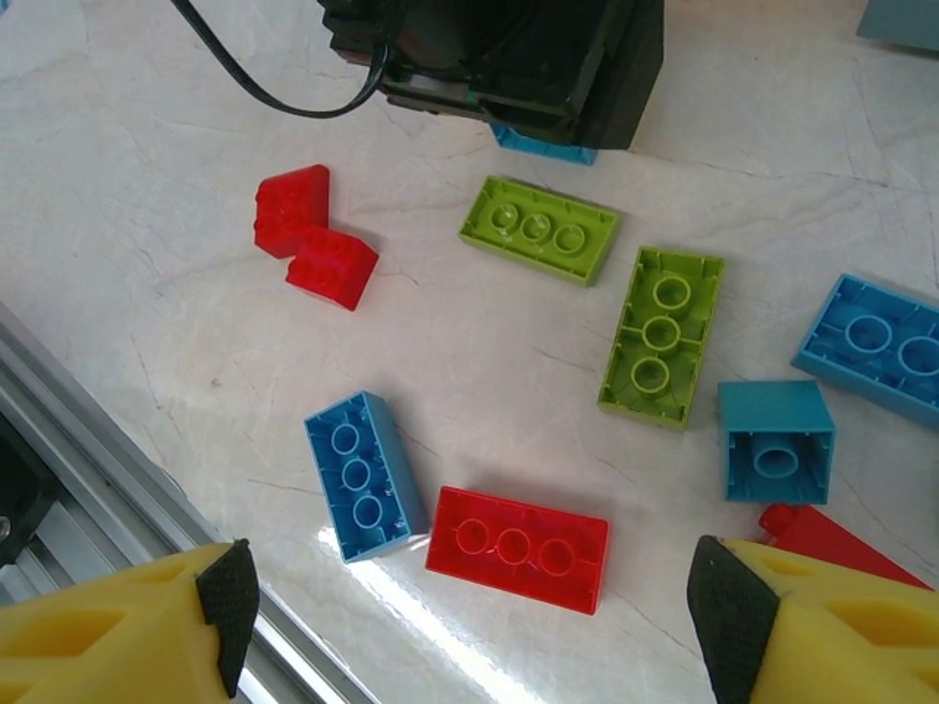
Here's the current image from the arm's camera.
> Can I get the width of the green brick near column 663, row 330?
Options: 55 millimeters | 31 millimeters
31 millimeters
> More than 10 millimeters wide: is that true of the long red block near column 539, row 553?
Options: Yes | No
Yes
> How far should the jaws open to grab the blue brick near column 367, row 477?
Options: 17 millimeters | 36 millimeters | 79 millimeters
36 millimeters
